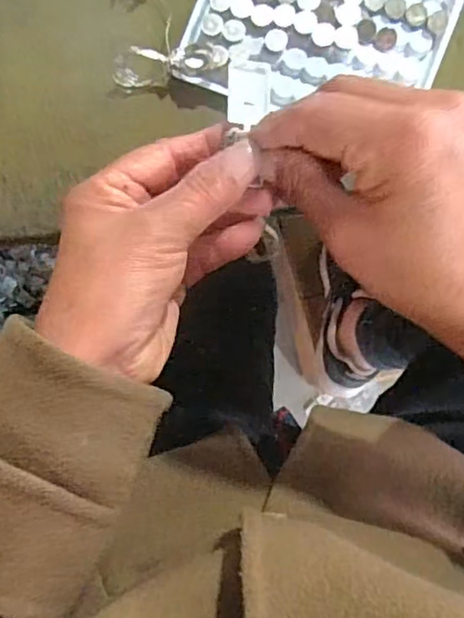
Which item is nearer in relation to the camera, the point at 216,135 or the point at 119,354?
the point at 119,354

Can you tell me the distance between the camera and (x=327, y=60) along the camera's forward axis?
1.039 feet

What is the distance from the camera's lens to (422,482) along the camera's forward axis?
14.06 inches

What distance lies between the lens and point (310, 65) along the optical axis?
12.46 inches

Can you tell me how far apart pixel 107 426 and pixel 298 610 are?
9.7 centimetres

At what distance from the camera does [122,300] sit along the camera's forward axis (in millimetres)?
233

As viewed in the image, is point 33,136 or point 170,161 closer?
point 170,161

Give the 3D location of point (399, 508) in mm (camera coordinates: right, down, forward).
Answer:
(99, 118, 351)

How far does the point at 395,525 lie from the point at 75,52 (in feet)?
1.063

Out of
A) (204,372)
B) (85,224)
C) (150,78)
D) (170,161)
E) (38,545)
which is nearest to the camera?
(38,545)

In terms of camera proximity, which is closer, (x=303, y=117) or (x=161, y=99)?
(x=303, y=117)

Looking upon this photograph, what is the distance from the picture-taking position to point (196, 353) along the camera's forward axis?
0.470 m

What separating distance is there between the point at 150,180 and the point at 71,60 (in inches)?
4.10

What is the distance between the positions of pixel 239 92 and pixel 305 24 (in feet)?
0.241

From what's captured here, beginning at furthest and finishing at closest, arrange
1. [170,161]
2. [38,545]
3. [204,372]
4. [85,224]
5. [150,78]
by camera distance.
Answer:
[204,372] → [150,78] → [170,161] → [85,224] → [38,545]

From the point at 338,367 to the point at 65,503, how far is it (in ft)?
1.890

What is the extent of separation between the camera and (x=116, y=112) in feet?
1.042

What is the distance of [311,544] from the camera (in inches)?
8.43

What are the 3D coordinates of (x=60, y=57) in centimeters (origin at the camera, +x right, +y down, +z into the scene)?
(-9.3, -13.6, 32.0)

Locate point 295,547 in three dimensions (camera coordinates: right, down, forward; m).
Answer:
(0.023, 0.088, 0.214)

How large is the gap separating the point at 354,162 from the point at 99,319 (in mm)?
113

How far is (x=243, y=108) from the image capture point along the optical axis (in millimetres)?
271

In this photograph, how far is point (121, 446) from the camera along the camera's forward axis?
238 mm
